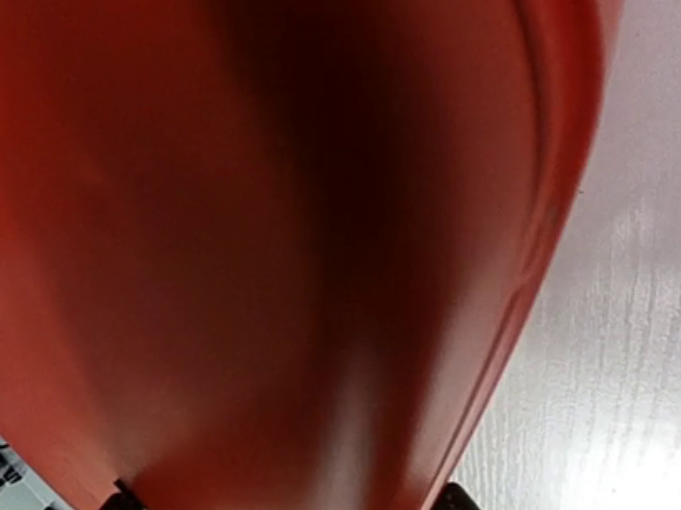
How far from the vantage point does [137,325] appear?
9.7 centimetres

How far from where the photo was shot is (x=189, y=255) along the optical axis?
0.292 feet

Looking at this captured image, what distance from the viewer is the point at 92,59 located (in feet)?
0.256

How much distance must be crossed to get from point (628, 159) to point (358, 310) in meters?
0.048

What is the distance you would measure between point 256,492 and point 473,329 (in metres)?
0.052

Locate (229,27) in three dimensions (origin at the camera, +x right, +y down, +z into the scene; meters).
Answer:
(-0.014, -0.030, 0.071)

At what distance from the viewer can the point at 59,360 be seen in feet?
0.352

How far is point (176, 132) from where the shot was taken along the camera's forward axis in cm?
8.0

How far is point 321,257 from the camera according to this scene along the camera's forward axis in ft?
0.273

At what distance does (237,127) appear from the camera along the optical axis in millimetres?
78

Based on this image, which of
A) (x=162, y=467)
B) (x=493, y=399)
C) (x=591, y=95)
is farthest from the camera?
(x=493, y=399)

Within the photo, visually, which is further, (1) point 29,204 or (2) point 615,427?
(2) point 615,427

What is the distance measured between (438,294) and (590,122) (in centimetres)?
3.4

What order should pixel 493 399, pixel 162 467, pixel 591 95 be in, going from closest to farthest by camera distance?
1. pixel 591 95
2. pixel 162 467
3. pixel 493 399

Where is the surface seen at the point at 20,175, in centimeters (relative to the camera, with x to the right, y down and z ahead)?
(-5.7, -1.4, 9.1)

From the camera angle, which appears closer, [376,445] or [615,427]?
[376,445]

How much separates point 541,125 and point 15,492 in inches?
38.85

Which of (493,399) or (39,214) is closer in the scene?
(39,214)

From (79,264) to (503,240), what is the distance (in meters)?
0.072

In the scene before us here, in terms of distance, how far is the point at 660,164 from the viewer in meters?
0.079

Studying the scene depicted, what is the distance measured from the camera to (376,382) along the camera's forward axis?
0.089m

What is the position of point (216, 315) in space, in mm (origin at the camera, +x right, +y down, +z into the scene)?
(-20, 10, 92)

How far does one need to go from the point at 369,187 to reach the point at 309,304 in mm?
21
